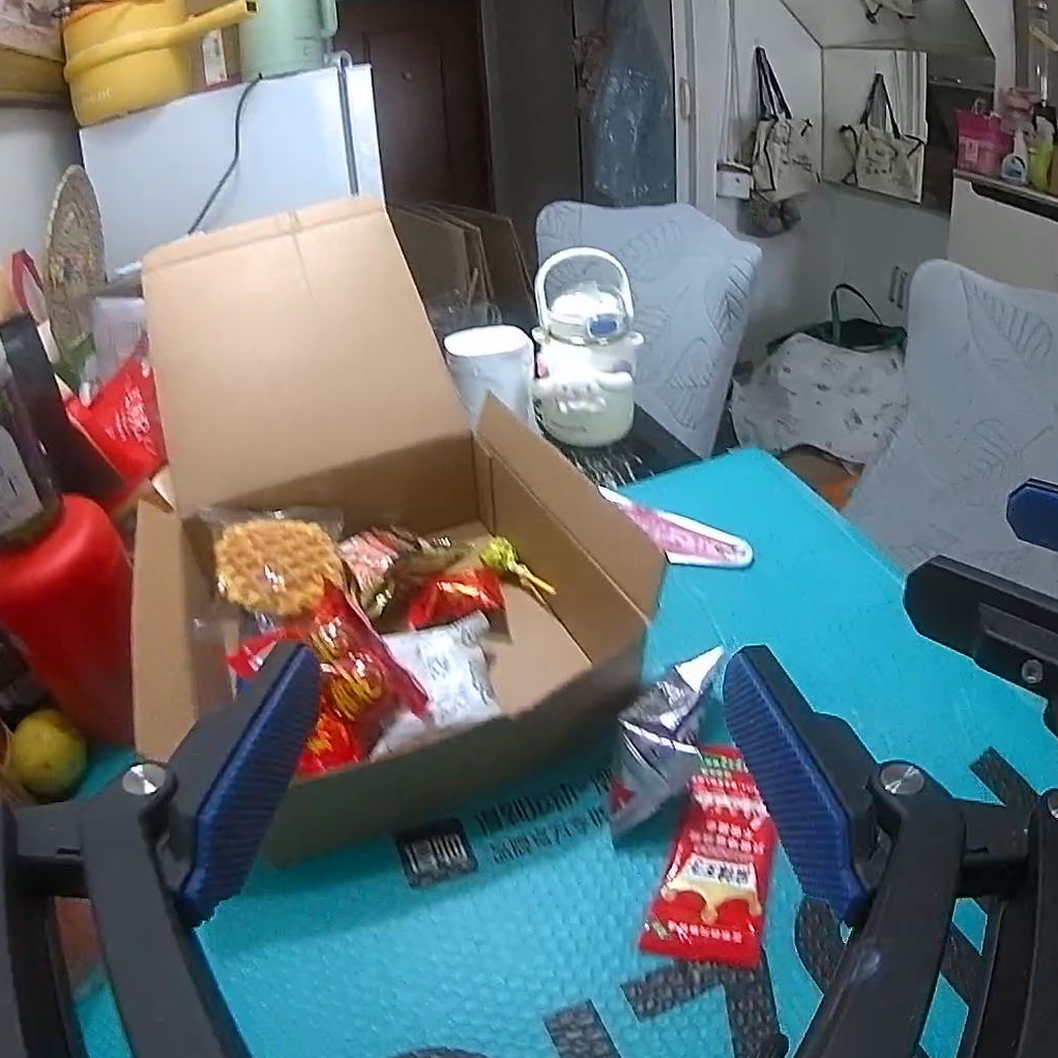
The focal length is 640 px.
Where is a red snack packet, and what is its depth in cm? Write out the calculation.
Position in the image: (446, 597)
Opposite edges: (410, 597), (505, 599)
Apparent span = sqrt((505 - 410)^2 + (599 - 597)^2) = 95 px
Actual span ≈ 6.7 cm
Depth = focal length * actual span / apparent span = 640 * 6.7 / 95 = 45.1 cm
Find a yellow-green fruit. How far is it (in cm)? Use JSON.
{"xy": [50, 752], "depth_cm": 29.4}
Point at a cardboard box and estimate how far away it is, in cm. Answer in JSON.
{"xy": [302, 382], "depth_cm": 46.1}
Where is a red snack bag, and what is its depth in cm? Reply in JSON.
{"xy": [705, 915], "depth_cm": 24.4}
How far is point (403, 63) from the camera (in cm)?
319.9
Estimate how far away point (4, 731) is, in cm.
30.3
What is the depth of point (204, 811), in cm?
6.7
